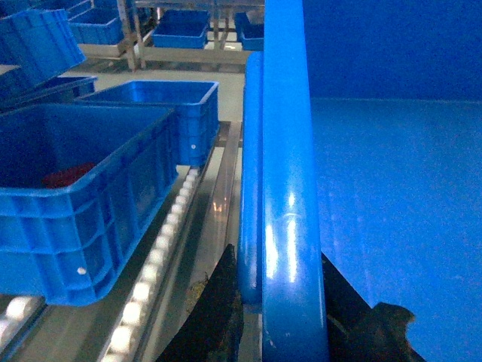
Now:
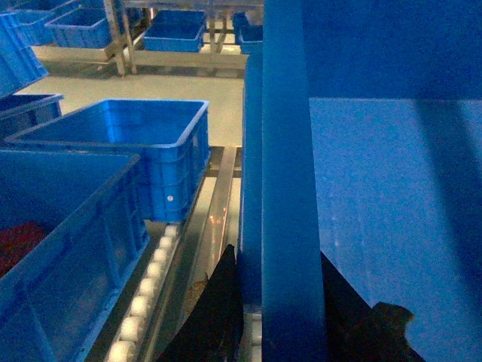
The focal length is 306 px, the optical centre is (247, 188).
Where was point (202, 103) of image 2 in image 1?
[213, 83]
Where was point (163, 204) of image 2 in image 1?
[187, 150]
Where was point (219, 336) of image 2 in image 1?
on the gripper
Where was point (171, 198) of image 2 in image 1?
[194, 146]
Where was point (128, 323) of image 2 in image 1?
[171, 215]
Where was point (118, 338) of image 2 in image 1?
[165, 224]
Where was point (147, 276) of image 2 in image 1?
[179, 195]
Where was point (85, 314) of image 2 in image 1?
[145, 203]
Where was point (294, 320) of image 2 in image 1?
on the gripper
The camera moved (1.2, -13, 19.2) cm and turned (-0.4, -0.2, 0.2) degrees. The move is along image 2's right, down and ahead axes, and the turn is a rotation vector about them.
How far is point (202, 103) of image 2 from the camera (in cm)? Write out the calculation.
Same point in image 1: (213, 83)
Lens distortion: small
Without the rotation = (213, 83) rotated by (0.4, 0.2, -0.2) degrees = (214, 81)
Parallax in y = 81 − 103 = -22 px
Pixels from centre = 81 − 188 = -107 px
Depth = (focal length × move down − pixels from centre × move ahead) ÷ parallax = (306 × (-13) − (-107) × 19.2) ÷ (-22) = (-3978 − (-2054.4)) ÷ (-22) = -1923.6 ÷ (-22) = 87.4 cm
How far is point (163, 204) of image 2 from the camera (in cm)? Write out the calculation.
Same point in image 1: (187, 150)
Lens distortion: small
Without the rotation = (187, 150) rotated by (0.4, 0.2, -0.2) degrees = (188, 148)
Parallax in y = 148 − 204 = -56 px
Pixels from centre = 148 − 188 = -40 px
Depth = (focal length × move down − pixels from centre × move ahead) ÷ parallax = (306 × (-13) − (-40) × 19.2) ÷ (-56) = (-3978 − (-768)) ÷ (-56) = -3210 ÷ (-56) = 57.3 cm
